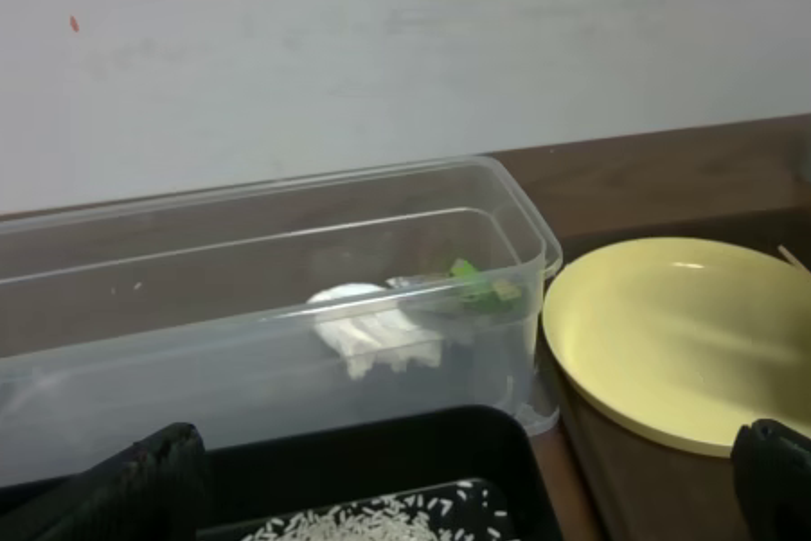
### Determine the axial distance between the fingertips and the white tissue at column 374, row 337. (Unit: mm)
~143 mm.

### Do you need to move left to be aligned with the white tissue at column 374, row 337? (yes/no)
Yes.

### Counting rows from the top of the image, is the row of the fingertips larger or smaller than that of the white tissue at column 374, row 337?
Larger.

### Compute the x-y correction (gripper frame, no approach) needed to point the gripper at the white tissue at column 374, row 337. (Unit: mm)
41 mm to the left and 77 mm down.

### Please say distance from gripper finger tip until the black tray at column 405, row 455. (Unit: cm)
~18.5 cm.

